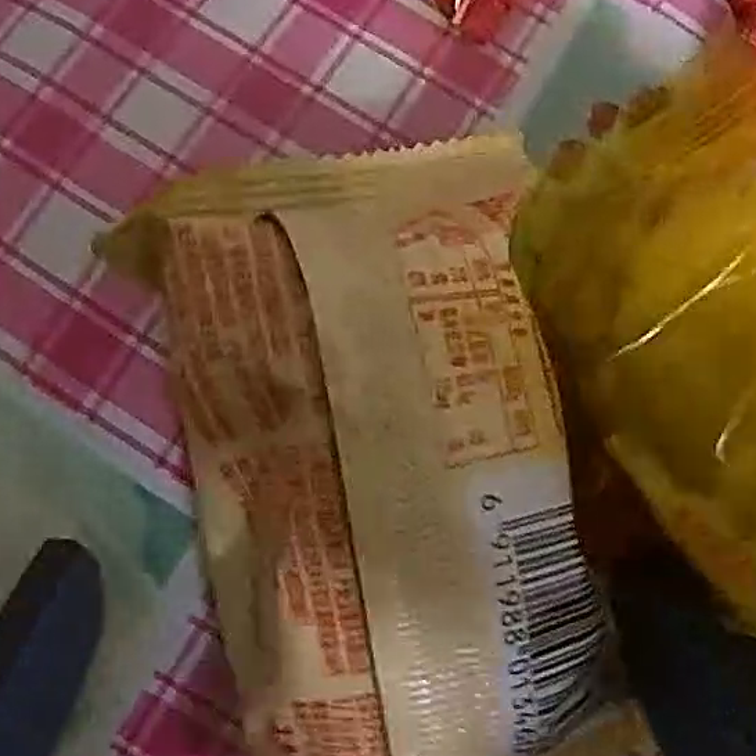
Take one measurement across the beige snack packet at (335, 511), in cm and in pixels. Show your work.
Physical span: about 4.7 cm
Edges: (200, 539), (566, 464)
Span in the image = sqrt((566 - 200)^2 + (539 - 464)^2) = 374 px
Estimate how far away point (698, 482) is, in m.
0.088
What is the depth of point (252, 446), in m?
0.098
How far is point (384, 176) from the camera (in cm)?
11.0
